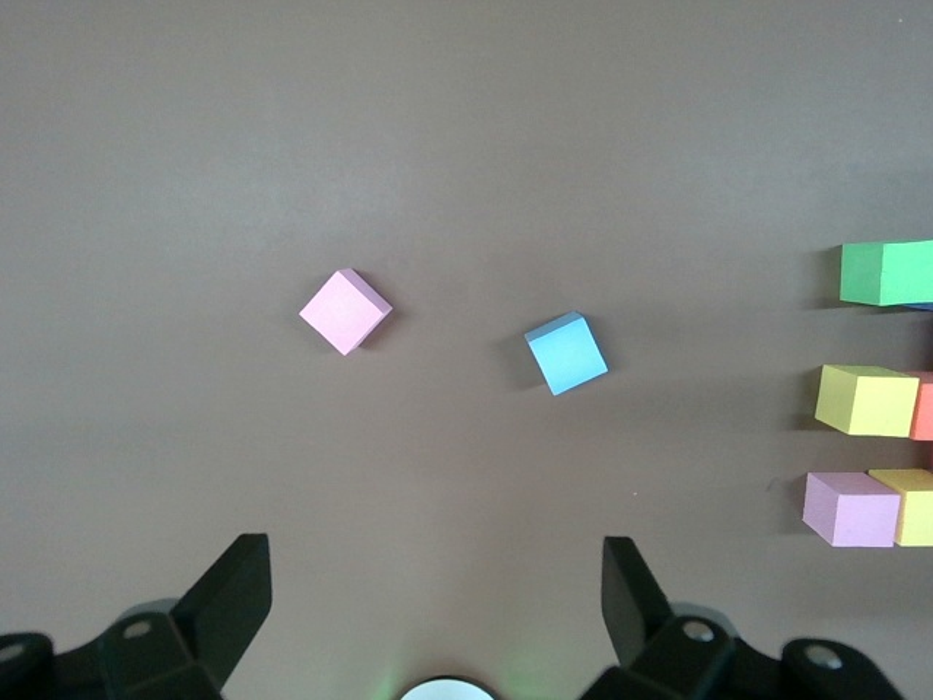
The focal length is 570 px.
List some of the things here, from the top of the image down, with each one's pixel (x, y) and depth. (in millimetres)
green cube: [872, 273], 550 mm
pink cube: [346, 309], 565 mm
blue cube: [564, 349], 560 mm
yellow cube: [853, 400], 559 mm
pink cube: [847, 509], 583 mm

